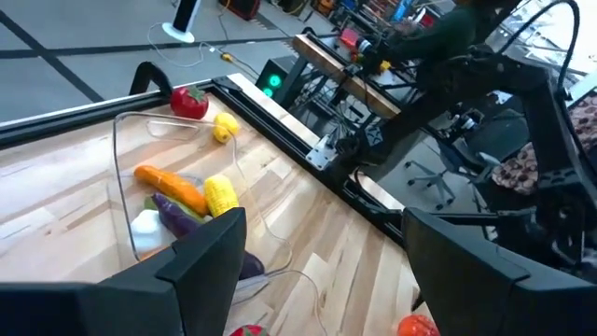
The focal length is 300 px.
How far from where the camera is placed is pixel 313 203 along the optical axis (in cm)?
64.9

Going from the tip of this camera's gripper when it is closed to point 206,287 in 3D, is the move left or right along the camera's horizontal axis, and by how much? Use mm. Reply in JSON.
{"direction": "left", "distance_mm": 32}

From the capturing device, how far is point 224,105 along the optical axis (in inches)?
28.47

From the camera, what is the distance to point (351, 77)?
63.65 inches

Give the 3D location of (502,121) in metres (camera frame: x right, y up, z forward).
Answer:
(1.986, 0.481, 2.945)

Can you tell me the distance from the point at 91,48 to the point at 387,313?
7.812 feet

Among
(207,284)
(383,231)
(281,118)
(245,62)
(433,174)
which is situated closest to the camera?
(207,284)

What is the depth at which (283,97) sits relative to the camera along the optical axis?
6.455 ft

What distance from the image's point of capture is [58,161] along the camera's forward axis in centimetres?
40.3

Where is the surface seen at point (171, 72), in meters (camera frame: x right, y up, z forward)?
(-0.985, 0.749, 2.290)

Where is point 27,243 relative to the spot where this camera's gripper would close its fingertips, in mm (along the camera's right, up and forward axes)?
(-304, -59, 212)

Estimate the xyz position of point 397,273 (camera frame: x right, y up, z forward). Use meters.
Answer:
(0.204, -0.216, 0.631)

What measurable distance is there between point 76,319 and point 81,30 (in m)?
2.692

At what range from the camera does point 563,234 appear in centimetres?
35.7

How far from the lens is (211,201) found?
0.437 m

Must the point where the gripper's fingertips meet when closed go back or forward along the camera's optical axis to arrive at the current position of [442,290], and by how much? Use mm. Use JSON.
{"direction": "back", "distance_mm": 28}

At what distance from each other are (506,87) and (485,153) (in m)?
2.918

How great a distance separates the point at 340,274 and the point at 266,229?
0.158m

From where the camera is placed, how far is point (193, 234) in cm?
8.2

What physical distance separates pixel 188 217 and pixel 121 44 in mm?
2399

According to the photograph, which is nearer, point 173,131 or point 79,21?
point 173,131

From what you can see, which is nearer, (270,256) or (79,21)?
(270,256)

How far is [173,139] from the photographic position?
1.811 feet

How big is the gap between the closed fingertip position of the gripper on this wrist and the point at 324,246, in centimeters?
47.6

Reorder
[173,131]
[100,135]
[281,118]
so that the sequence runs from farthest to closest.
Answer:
[281,118]
[173,131]
[100,135]

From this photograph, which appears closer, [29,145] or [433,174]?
[29,145]

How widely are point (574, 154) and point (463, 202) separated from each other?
343.7cm
